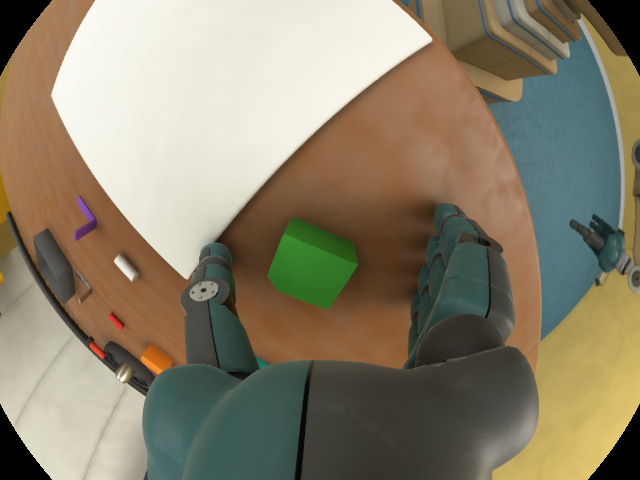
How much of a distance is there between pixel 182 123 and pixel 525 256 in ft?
1.240

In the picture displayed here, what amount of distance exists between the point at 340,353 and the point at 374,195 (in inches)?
7.82

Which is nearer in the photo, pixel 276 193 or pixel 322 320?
pixel 276 193

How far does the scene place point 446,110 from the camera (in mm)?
126

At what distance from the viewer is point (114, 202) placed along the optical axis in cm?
16.3

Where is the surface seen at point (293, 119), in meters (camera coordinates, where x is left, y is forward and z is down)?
(0.018, 0.133, -0.083)

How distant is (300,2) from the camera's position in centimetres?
8.9

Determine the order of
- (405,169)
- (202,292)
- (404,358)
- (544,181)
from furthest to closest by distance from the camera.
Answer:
(544,181), (404,358), (405,169), (202,292)

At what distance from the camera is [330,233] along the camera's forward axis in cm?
17.5

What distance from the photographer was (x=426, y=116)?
130mm

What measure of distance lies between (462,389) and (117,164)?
28.3 centimetres

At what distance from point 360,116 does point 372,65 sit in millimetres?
40

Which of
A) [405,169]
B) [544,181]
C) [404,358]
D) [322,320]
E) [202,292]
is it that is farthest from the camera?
[544,181]

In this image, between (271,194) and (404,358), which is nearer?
(271,194)

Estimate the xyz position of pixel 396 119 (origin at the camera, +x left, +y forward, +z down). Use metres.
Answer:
(-0.056, 0.134, -0.087)

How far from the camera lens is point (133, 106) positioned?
4.74 inches

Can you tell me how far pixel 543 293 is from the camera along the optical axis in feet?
3.894

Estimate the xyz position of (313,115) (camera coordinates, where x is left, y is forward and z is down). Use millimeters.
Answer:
(4, 131, -85)

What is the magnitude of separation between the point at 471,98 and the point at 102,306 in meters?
0.637

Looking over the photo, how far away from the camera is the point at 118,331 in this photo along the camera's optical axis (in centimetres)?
29.9

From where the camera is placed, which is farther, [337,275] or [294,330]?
[294,330]

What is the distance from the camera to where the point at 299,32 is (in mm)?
102

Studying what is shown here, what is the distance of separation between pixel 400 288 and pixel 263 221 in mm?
142
